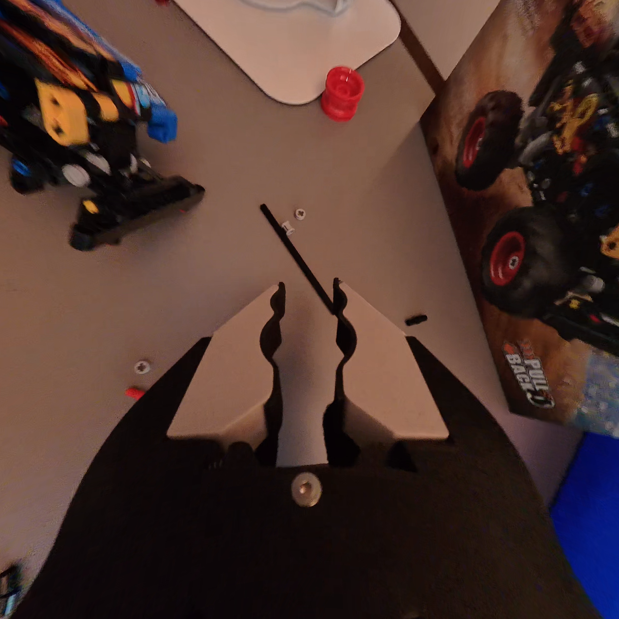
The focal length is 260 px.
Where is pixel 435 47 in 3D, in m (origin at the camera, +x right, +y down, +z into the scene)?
(0.123, -0.257, 0.255)

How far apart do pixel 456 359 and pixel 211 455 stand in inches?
7.77

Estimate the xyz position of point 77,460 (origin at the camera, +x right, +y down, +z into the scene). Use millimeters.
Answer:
(-128, 84, 144)

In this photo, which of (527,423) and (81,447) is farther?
(527,423)

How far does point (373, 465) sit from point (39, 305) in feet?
0.660

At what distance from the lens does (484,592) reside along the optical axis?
0.126 feet

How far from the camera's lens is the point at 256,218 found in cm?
18.9

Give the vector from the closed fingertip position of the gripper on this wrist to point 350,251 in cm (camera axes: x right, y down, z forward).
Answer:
(3.1, -3.0, 4.7)

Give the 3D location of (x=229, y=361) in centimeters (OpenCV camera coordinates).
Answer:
(-2.5, 1.7, 8.3)

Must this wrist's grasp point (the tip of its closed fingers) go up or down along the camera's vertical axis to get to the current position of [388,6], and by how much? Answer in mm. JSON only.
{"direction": "up", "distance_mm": 272}

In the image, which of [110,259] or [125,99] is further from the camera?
[110,259]

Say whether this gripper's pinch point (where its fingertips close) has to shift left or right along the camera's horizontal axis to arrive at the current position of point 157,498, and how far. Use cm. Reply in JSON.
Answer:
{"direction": "left", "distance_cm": 2.9}

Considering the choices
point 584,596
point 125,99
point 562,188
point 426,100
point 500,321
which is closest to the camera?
point 584,596

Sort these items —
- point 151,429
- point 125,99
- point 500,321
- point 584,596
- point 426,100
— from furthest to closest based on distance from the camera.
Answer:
point 426,100 > point 500,321 > point 125,99 > point 151,429 > point 584,596

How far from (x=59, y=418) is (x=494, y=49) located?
34.2cm

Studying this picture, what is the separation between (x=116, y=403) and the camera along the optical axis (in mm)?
152

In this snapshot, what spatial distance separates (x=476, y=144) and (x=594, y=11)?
0.231ft

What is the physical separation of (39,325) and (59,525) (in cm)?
10.8

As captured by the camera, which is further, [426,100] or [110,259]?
[426,100]

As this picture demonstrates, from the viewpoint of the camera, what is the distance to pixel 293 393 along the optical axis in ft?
0.569

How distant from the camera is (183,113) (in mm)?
191

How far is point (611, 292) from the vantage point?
13.2 centimetres

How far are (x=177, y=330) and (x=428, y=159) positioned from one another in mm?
248

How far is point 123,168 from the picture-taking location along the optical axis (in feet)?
0.428

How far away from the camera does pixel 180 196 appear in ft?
0.503

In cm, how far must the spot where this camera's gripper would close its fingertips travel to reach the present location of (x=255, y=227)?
6.9

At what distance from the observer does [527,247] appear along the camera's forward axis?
166 mm
